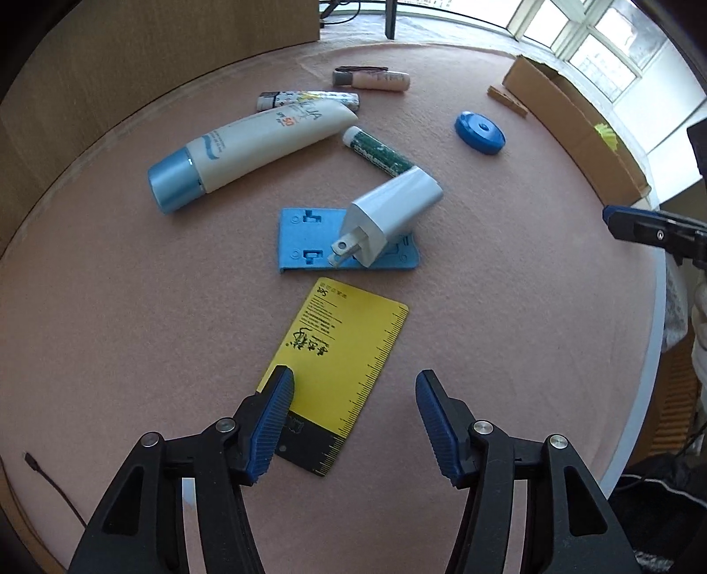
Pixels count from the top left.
The camera sees point (151, 157) at a depth of 15.4 centimetres.
Ranking point (216, 138) and point (507, 120) by depth, the farther comes out as point (507, 120).
Of the pair point (316, 364) and point (436, 221), the one farther out is point (436, 221).
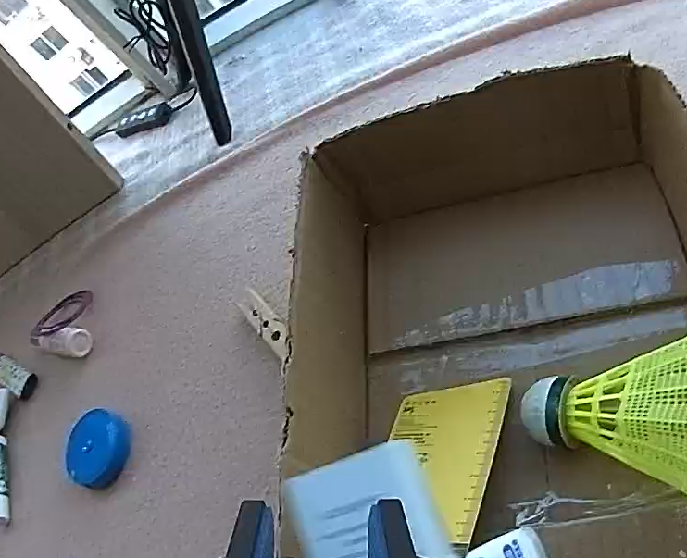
The camera sees point (281, 3) at a depth of 49.8 centimetres.
Ranking point (561, 179) and point (15, 471) by depth, the farther comes out as point (15, 471).
Of the pair point (639, 344) and point (86, 57), the one farther out is point (86, 57).
